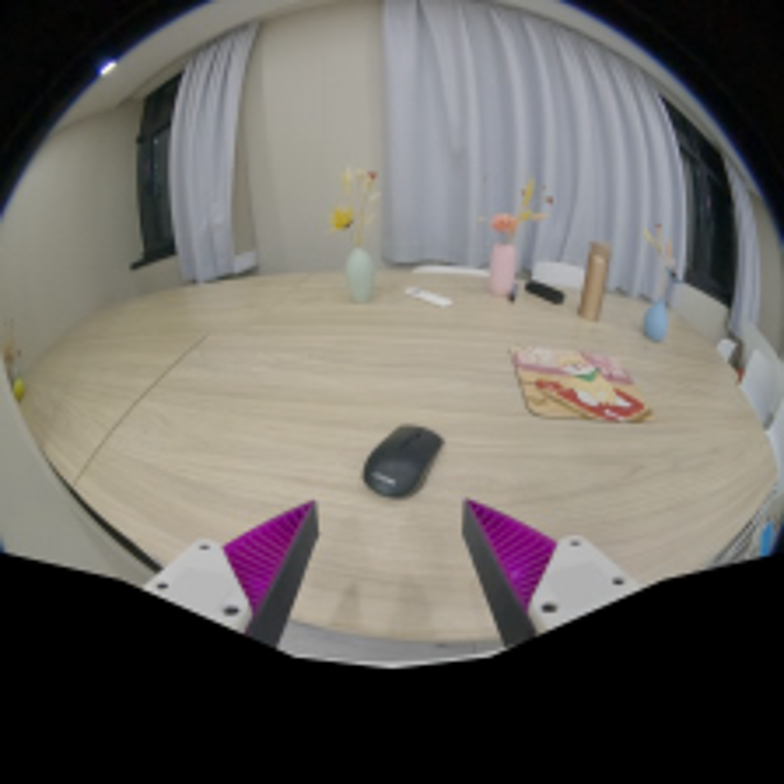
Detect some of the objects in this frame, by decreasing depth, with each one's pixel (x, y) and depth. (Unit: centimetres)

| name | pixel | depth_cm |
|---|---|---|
| white chair | [565, 274] | 120.1 |
| pink vase | [502, 274] | 74.1 |
| light green vase | [358, 264] | 66.7 |
| yellow flower | [341, 218] | 60.7 |
| brown cylindrical bottle | [600, 253] | 57.5 |
| colorful mouse pad | [554, 383] | 45.1 |
| black computer mouse | [400, 463] | 30.0 |

